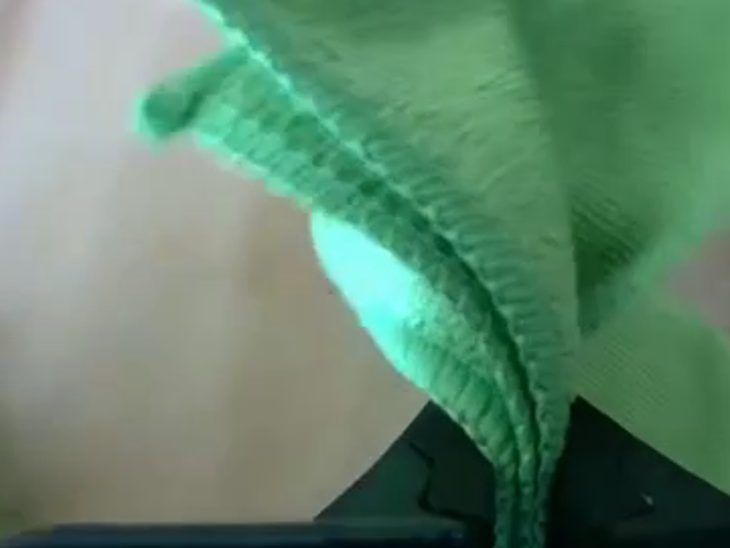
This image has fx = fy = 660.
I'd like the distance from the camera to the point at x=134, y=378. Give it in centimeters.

Approx. 20.8 cm

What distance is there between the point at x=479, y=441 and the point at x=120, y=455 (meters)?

Approx. 0.160 m

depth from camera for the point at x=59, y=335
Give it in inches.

Approx. 8.3 in

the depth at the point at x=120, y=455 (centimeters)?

Approx. 20.4 cm

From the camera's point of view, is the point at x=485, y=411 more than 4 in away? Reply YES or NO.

NO

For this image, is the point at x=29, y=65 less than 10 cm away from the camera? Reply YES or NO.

NO

